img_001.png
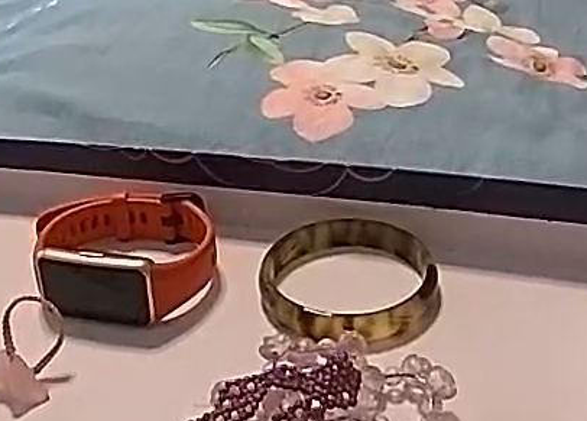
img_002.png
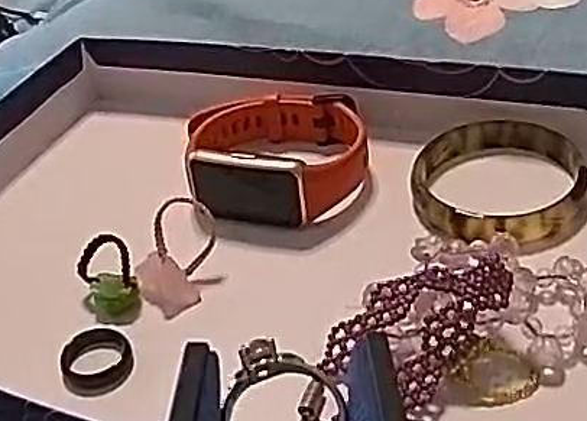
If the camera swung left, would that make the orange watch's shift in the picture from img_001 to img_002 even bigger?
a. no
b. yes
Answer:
b
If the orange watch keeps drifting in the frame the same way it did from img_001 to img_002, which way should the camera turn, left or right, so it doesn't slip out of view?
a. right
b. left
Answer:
a
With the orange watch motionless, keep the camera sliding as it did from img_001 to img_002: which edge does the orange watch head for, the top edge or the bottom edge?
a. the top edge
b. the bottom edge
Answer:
a
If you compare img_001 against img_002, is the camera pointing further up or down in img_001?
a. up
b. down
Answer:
a
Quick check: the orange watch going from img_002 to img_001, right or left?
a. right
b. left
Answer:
b
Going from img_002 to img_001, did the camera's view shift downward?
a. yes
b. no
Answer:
b
